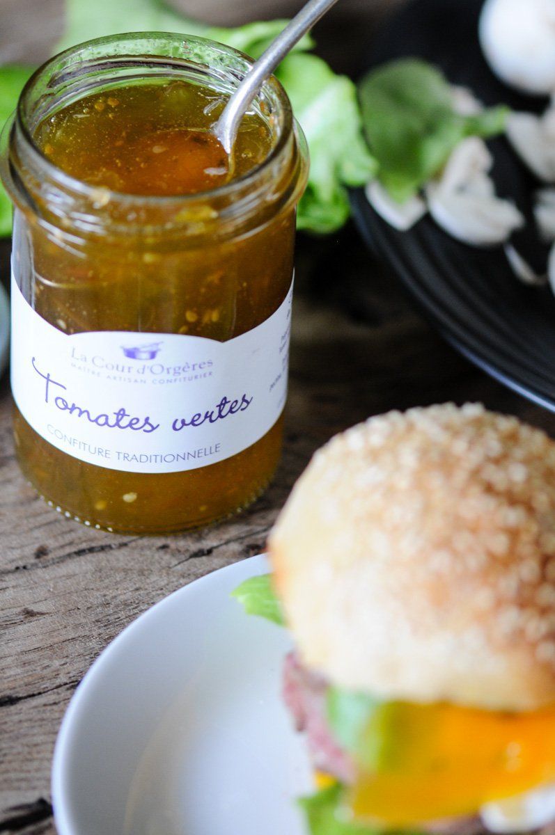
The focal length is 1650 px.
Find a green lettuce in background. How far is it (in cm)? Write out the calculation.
Location: (416, 122)
Endpoints: (388, 62), (439, 170)
Apparent size = √((439 - 388)² + (170 - 62)²) = 119 px
Actual size ≈ 3.7 cm
Distance = focal length × actual size / apparent size = 1650 × 3.7 / 119 = 51.3 cm
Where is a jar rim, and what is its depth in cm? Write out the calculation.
Location: (150, 59)
Endpoints: (15, 114), (293, 122)
Apparent size = √((293 - 15)² + (122 - 114)²) = 278 px
Actual size ≈ 6.7 cm
Distance = focal length × actual size / apparent size = 1650 × 6.7 / 278 = 39.8 cm
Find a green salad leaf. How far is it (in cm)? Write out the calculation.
Location: (326, 138)
Endpoints: (314, 55), (339, 227)
Apparent size = √((339 - 314)² + (227 - 55)²) = 174 px
Actual size ≈ 5.3 cm
Distance = focal length × actual size / apparent size = 1650 × 5.3 / 174 = 50.3 cm
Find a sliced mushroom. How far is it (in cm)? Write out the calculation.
Location: (471, 199)
Endpoints: (453, 152), (489, 245)
Apparent size = √((489 - 453)² + (245 - 152)²) = 100 px
Actual size ≈ 3.0 cm
Distance = focal length × actual size / apparent size = 1650 × 3.0 / 100 = 49.5 cm
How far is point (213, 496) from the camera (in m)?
0.44
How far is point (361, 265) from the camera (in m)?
0.52
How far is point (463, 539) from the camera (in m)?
0.36
